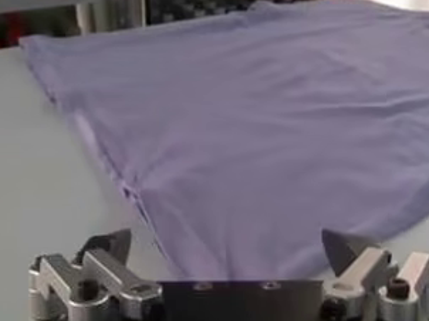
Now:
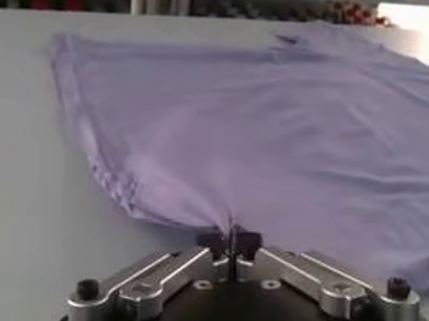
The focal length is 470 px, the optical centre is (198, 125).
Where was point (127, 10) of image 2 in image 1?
[76, 30]
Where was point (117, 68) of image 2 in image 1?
[102, 107]
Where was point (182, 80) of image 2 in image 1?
[184, 104]
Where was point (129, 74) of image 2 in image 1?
[120, 111]
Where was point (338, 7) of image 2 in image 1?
out of view
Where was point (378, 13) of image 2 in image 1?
out of view
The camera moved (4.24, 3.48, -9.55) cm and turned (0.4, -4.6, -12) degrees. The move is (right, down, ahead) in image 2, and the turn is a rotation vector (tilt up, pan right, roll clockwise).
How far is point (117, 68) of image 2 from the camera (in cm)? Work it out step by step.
In image 1: (102, 107)
Lens distortion: small
Corrected for the turn = (102, 107) rotated by (-0.4, 4.6, 12) degrees = (146, 95)
Parallax in x = 146 − 117 = 29 px
Pixels from centre = 146 − 198 = -52 px
Depth = (focal length × move right − pixels from centre × move ahead) ÷ parallax = (470 × 4.24 − (-52) × (-9.55)) ÷ 29 = (1992.8 − 496.6) ÷ 29 = 1496.2 ÷ 29 = 51.6 cm
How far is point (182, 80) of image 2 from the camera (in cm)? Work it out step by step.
In image 1: (184, 104)
Lens distortion: small
Corrected for the turn = (184, 104) rotated by (-0.4, 4.6, 12) degrees = (226, 109)
Parallax in x = 226 − 182 = 44 px
Pixels from centre = 226 − 198 = 28 px
Depth = (focal length × move right − pixels from centre × move ahead) ÷ parallax = (470 × 4.24 − 28 × (-9.55)) ÷ 44 = (1992.8 − (-267.4)) ÷ 44 = 2260.2 ÷ 44 = 51.4 cm
